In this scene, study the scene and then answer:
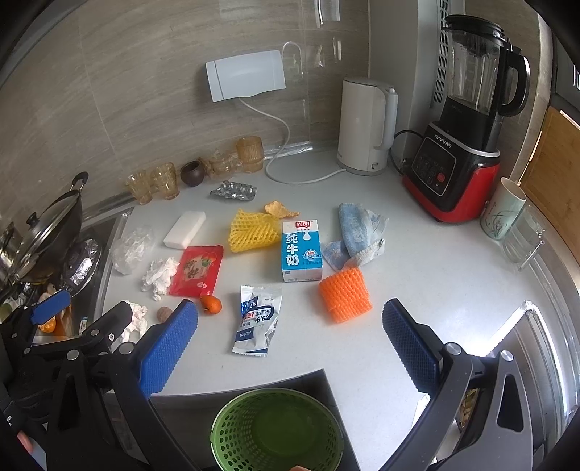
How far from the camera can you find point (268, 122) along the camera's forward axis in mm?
580

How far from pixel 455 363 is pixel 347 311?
264mm

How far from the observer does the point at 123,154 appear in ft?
1.630

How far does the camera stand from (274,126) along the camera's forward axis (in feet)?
1.950

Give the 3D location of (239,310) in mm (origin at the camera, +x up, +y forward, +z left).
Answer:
(-116, 343, 81)

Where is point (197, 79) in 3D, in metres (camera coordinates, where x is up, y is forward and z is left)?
(0.408, 0.431, 0.235)

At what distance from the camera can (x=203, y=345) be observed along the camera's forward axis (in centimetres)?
30.3

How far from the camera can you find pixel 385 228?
43.7 centimetres

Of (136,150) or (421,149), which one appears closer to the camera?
(421,149)

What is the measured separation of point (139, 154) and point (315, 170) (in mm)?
526

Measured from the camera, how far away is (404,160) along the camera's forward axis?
546mm

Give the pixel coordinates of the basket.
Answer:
(277, 431)

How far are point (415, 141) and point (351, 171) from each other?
20.9cm

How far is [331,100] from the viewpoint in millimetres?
572

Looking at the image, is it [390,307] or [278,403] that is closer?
[390,307]

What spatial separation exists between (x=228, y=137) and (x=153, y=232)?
1.102 feet

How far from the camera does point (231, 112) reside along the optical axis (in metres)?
0.529

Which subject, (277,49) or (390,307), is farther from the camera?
(277,49)
